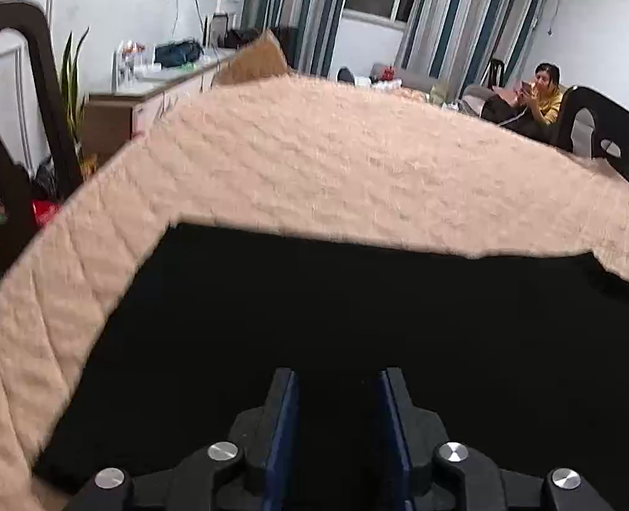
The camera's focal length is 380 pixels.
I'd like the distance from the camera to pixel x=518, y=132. ~214.9 centimetres
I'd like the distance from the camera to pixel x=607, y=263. ~30.3 centimetres
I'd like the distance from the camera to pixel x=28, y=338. ~13.6 centimetres
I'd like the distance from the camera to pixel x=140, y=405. ~12.7 centimetres
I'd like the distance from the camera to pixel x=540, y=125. ~210.6 centimetres
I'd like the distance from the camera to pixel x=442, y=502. ~6.3 centimetres
